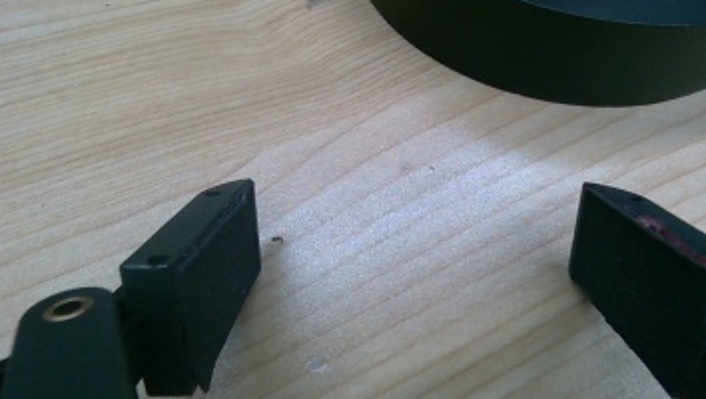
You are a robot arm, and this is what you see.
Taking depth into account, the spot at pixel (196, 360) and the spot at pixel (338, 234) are 5 cm apart.
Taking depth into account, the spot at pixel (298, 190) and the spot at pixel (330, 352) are 4 cm apart.
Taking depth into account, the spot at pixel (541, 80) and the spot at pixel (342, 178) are 7 cm apart.
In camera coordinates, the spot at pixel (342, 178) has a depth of 12 cm.
